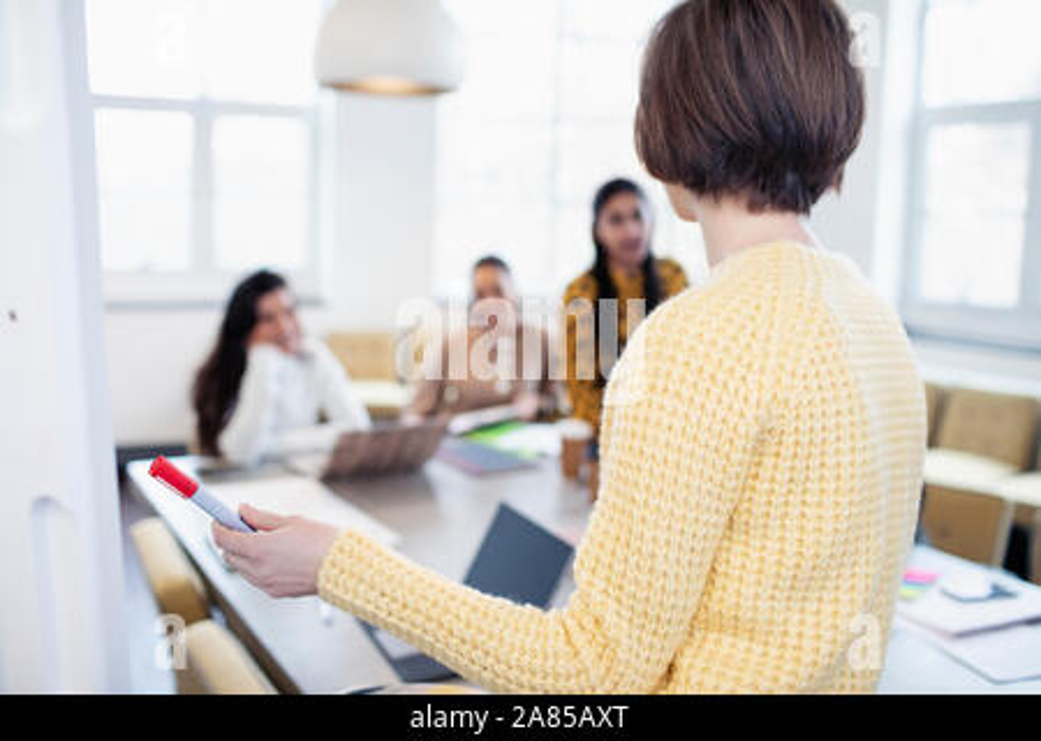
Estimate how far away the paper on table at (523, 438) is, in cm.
281.1
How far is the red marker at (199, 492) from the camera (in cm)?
77.4
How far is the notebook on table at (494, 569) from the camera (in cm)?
145.6
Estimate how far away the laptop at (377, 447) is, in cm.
239.6
